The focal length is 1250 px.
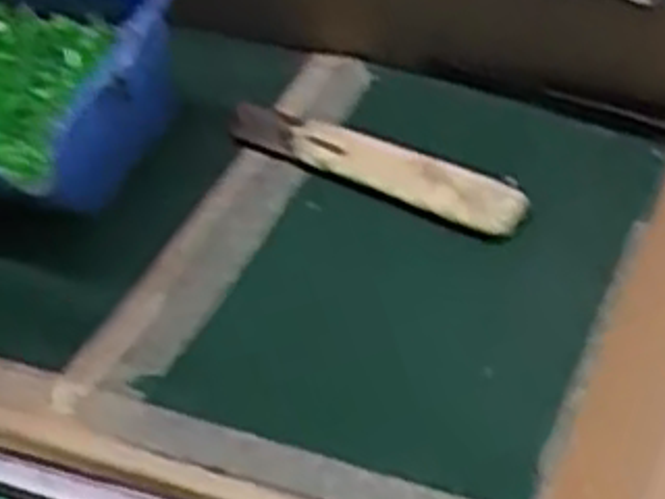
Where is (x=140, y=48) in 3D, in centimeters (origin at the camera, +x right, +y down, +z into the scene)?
(-6.1, -6.4, 41.1)

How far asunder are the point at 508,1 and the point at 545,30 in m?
0.016

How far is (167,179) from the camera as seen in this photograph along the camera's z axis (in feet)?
1.440

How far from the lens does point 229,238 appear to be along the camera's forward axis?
0.406 meters

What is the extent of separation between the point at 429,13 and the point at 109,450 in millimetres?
199

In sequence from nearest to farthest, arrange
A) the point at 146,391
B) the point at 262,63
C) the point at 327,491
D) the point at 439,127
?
1. the point at 327,491
2. the point at 146,391
3. the point at 439,127
4. the point at 262,63

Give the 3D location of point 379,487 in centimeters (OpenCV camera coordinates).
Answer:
(1.2, 6.3, 32.7)

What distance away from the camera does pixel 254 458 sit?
338 millimetres

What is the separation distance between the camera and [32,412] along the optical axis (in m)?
0.363

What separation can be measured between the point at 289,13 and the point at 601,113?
13.1 centimetres

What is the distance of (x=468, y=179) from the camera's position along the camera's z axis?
1.350 ft

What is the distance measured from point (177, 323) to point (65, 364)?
0.113ft

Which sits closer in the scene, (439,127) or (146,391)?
(146,391)

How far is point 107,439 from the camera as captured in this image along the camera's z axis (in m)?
0.351

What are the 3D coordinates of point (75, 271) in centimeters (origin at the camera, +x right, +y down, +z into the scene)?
(-8.3, 0.7, 41.2)

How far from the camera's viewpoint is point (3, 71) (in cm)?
45.6

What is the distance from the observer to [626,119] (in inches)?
16.91

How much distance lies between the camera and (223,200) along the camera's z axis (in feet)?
1.391

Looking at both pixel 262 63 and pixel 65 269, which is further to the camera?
pixel 262 63

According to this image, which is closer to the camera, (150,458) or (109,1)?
(150,458)

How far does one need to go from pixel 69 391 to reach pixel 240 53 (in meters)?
0.180

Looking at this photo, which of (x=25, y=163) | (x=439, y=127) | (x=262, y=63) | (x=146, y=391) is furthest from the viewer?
(x=262, y=63)

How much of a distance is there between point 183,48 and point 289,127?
83mm
